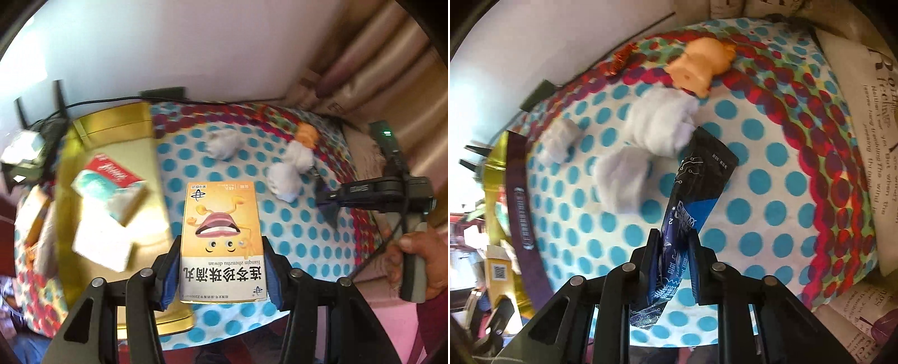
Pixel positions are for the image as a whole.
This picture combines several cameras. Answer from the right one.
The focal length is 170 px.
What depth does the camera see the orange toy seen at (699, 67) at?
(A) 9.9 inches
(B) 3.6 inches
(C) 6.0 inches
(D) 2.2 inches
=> (C)
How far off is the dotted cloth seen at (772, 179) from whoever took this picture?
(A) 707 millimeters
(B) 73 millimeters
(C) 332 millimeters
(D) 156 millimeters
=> (D)
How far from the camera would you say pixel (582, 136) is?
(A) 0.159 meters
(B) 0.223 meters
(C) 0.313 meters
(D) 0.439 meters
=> (B)
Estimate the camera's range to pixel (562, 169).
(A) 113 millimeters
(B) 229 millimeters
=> (B)
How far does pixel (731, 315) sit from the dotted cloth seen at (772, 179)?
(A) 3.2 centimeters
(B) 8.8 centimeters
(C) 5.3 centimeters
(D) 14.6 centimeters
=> (D)
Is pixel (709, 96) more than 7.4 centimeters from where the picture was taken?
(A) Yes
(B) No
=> (A)
